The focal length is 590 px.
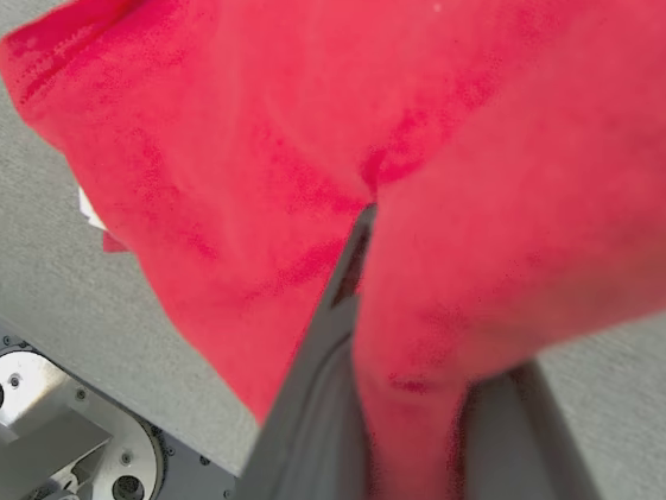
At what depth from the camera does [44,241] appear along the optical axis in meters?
0.253

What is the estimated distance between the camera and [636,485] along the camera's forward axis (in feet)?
0.636

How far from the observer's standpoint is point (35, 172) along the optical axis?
247mm

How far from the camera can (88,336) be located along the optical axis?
0.258m

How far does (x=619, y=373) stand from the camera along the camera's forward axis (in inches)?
7.40

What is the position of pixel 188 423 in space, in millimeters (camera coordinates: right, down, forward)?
(-58, 70, 253)

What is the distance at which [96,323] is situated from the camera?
0.254 meters

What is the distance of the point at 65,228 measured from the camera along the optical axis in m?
0.248

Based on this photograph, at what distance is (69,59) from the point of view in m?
0.200

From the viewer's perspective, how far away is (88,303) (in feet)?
0.830
